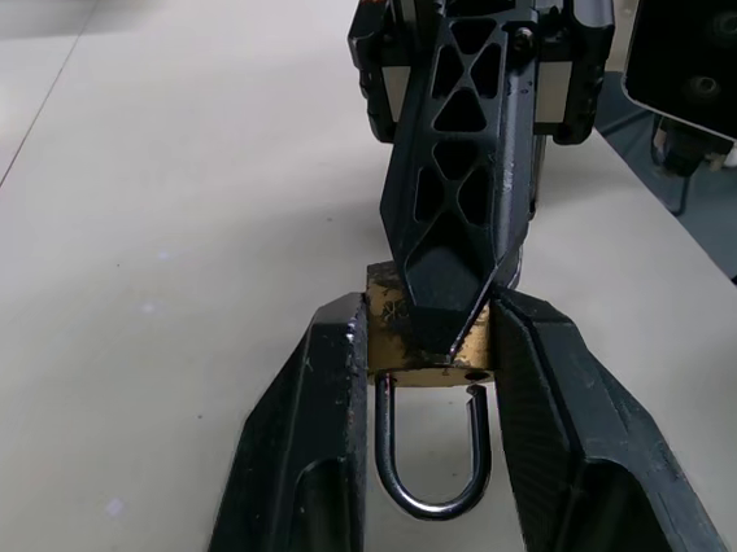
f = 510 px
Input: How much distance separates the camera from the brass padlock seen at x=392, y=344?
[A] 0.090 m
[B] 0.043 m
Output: [A]
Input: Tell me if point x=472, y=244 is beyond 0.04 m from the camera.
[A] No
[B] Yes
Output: [B]
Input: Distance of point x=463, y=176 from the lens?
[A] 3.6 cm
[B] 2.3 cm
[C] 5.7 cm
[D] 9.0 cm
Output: [D]
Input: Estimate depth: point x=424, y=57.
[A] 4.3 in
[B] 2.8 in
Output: [A]
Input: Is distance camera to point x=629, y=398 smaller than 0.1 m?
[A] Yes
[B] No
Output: [A]
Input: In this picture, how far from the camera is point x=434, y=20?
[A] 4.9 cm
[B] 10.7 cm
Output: [B]
